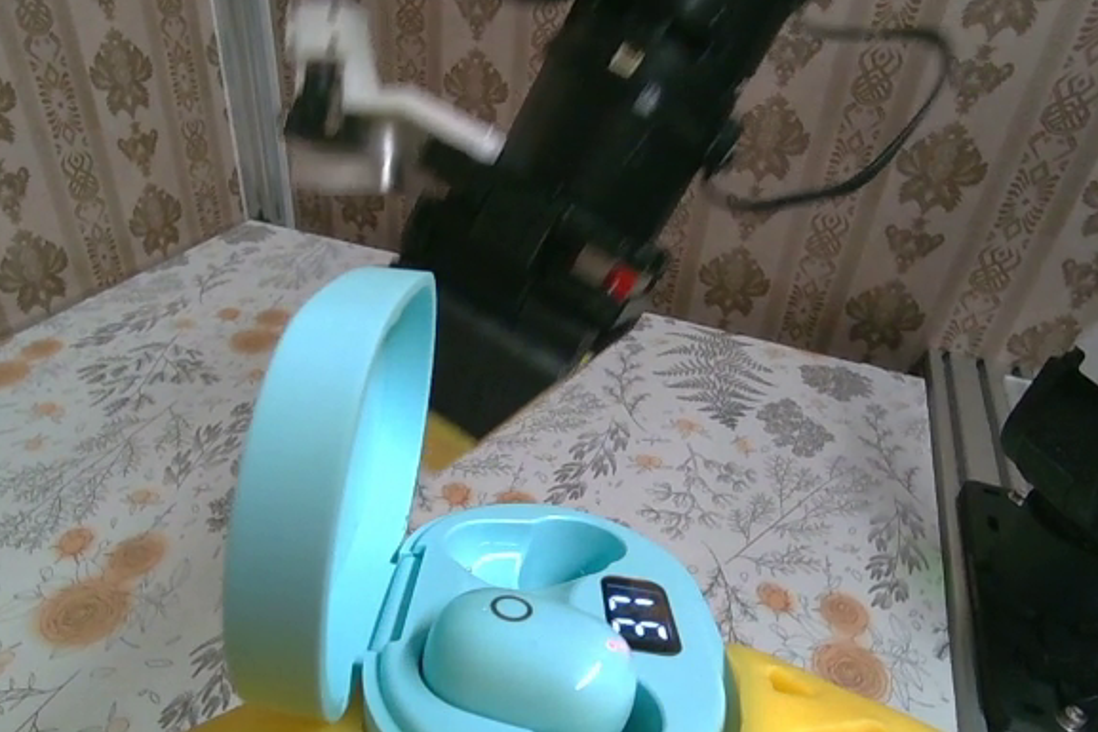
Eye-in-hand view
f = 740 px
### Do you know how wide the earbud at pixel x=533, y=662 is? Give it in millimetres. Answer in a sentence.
The true width of the earbud at pixel x=533, y=662 is 12 mm.

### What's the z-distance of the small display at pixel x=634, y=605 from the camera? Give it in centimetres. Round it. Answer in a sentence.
The z-distance from the camera to the small display at pixel x=634, y=605 is 9 cm.

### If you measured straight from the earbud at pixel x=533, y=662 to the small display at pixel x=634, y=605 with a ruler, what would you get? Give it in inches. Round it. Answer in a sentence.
The segment joining the earbud at pixel x=533, y=662 and the small display at pixel x=634, y=605 has a length of 1 in.

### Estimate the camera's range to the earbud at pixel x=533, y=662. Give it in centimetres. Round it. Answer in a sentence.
The camera is separated from the earbud at pixel x=533, y=662 by 7 cm.

